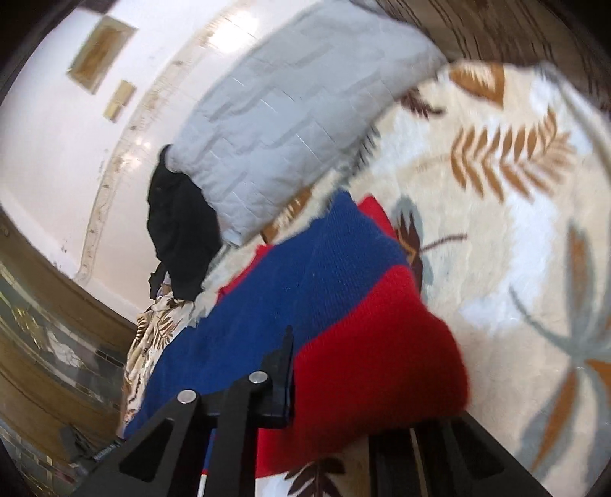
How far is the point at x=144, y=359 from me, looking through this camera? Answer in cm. The point at x=144, y=359 sits about 61.9 cm away.
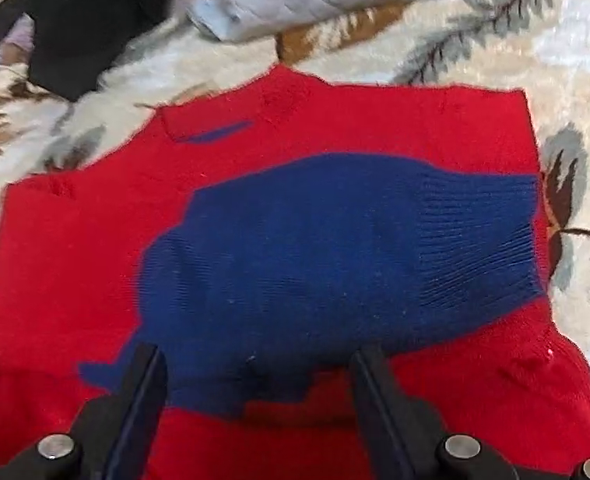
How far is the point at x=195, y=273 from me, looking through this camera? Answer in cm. The point at x=195, y=273 sits about 23.6 cm away.
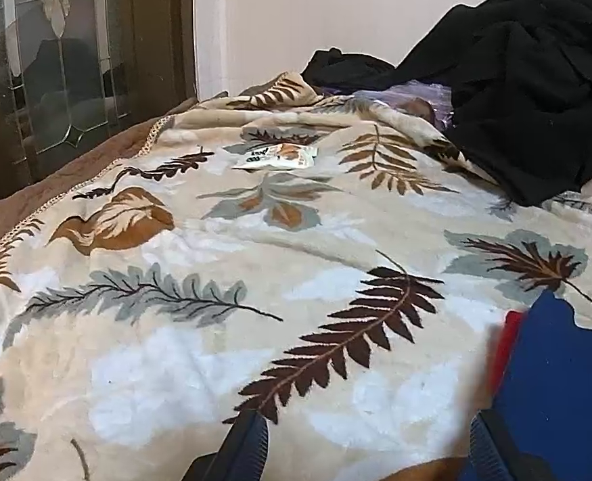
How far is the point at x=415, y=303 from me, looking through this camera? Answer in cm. The point at x=415, y=303 sits about 29.4 cm away.
